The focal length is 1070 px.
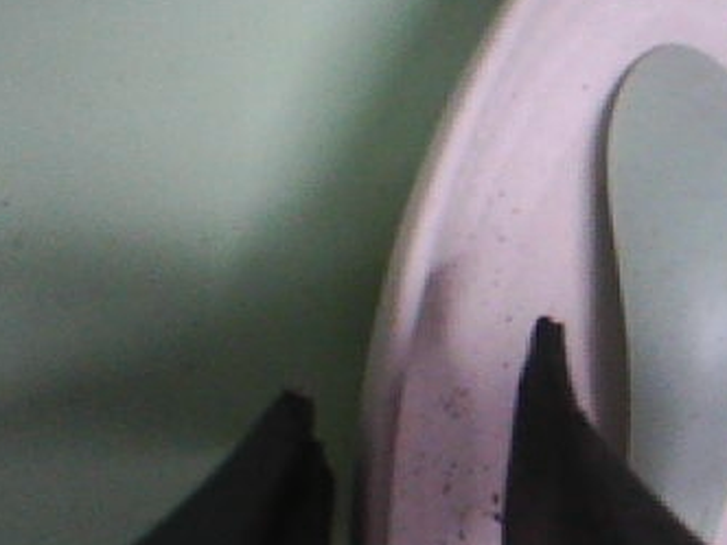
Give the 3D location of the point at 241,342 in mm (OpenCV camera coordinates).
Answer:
(-15, 9, 139)

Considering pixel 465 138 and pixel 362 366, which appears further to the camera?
pixel 362 366

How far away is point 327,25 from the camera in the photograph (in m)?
0.145

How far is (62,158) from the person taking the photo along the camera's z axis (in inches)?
5.09

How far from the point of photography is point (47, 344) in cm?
12.9

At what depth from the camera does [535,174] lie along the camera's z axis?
15.2 centimetres

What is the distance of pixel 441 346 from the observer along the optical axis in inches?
5.66

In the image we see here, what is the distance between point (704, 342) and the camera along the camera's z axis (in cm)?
15.8

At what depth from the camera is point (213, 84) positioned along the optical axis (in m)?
0.138

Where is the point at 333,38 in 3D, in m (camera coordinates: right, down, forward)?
(-0.004, -0.032, 0.145)

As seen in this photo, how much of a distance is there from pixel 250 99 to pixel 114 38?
1.8cm

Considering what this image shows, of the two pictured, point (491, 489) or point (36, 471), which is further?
point (491, 489)

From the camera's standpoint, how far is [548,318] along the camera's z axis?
14.1 centimetres

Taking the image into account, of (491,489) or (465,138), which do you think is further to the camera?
(491,489)

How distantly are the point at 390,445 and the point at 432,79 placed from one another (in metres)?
0.057

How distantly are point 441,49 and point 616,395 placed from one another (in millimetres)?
58

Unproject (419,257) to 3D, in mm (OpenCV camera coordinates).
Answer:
(6, -2, 122)

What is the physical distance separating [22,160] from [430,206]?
47mm

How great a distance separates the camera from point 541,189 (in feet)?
0.501

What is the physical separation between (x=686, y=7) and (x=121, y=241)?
9.5 cm

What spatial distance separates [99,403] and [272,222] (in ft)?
0.101
